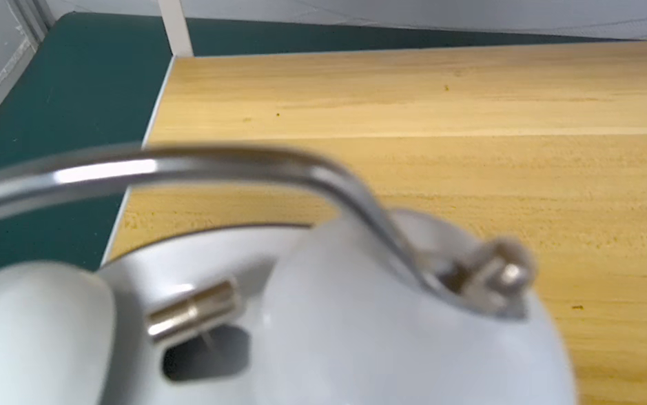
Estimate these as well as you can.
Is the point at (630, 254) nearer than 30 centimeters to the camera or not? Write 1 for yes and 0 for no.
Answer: 1
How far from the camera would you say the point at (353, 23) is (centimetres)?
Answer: 54 centimeters
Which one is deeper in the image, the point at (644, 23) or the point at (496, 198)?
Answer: the point at (644, 23)
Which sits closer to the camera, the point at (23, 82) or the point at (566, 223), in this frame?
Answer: the point at (566, 223)
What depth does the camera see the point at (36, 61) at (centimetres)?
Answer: 52 centimeters
